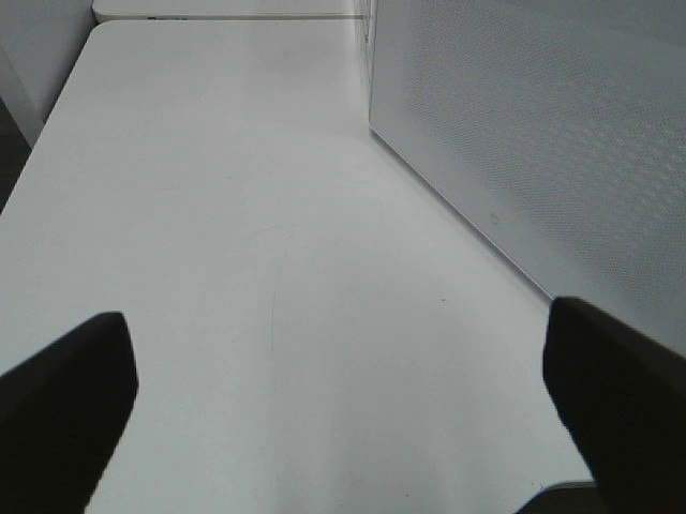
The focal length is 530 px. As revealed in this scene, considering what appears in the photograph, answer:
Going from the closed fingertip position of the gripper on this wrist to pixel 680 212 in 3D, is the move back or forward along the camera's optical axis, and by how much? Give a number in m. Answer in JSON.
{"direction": "forward", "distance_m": 0.159}

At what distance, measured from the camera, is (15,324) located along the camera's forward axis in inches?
15.31

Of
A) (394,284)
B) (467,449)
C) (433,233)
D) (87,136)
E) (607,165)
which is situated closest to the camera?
(607,165)

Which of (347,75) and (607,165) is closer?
(607,165)

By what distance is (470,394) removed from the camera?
0.359 m

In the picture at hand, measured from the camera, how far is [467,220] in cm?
45.4

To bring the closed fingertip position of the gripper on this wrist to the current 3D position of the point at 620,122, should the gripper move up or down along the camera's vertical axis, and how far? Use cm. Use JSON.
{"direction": "up", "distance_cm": 9.2}

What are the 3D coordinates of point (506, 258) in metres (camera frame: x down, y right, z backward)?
(0.021, 0.136, -0.436)

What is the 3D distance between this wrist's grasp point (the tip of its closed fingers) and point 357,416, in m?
0.244

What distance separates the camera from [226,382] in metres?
0.361

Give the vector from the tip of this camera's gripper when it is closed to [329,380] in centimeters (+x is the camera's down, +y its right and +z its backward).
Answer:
(6.9, -0.8, -24.3)

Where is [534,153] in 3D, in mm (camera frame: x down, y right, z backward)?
(-53, 129, -354)

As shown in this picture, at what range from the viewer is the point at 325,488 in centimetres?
31.8

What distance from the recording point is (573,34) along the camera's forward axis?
11.56 inches

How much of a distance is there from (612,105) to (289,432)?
27.1cm

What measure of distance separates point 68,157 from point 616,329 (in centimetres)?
52.4

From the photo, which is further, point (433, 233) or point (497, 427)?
point (433, 233)

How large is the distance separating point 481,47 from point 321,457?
0.941 feet

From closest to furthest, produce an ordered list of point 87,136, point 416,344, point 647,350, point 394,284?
point 647,350 → point 416,344 → point 394,284 → point 87,136

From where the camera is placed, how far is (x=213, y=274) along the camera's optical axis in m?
0.422

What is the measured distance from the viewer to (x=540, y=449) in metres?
0.337

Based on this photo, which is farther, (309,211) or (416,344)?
(309,211)

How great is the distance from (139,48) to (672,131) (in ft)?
1.898

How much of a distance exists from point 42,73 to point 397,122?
14.88 inches

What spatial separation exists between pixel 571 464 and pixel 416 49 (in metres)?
0.314

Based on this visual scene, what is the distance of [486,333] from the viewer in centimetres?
39.0

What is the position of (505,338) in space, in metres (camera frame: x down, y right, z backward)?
(0.077, 0.120, -0.387)
